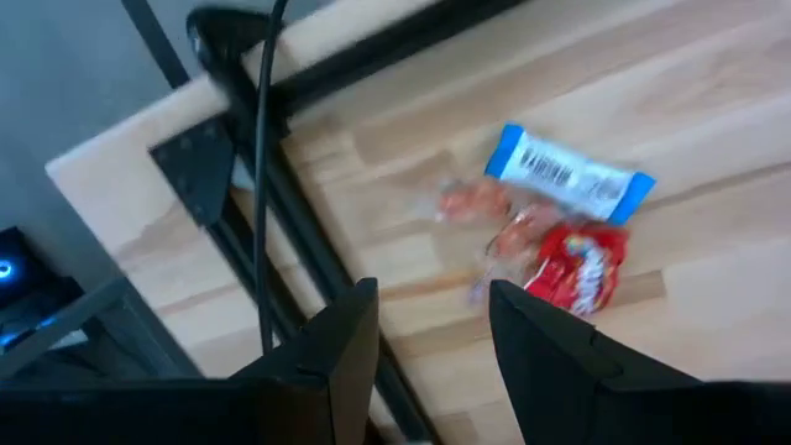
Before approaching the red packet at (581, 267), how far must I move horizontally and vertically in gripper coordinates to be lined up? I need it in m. right by 0.099 m / down by 0.050 m
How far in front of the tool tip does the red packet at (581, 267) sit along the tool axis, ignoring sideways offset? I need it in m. approx. 0.120 m
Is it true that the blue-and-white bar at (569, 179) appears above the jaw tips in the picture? yes
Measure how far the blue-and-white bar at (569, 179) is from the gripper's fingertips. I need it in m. approx. 0.156 m
